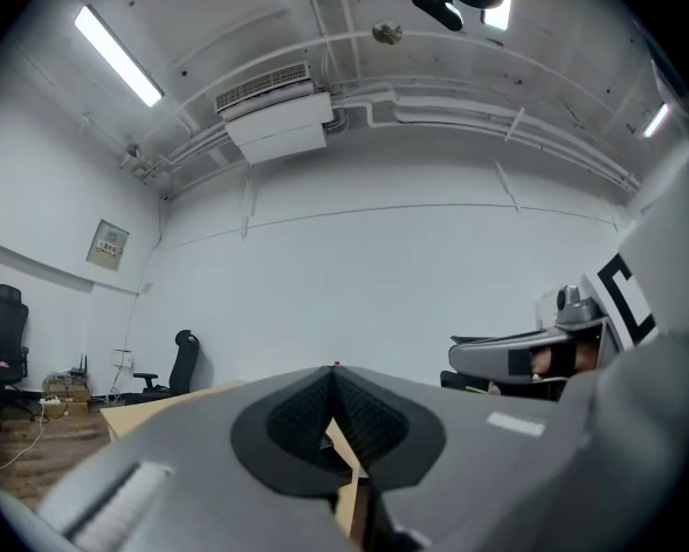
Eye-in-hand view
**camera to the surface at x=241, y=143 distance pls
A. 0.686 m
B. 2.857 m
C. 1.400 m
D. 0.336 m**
C

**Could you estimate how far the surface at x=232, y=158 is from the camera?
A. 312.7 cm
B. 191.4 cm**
B

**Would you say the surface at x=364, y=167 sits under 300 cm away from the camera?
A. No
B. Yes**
B

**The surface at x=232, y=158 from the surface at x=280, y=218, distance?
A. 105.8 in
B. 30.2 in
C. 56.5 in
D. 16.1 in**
C

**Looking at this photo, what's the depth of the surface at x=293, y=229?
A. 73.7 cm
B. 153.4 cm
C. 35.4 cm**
B

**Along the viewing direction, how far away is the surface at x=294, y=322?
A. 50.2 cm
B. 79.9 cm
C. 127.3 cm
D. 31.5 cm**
C

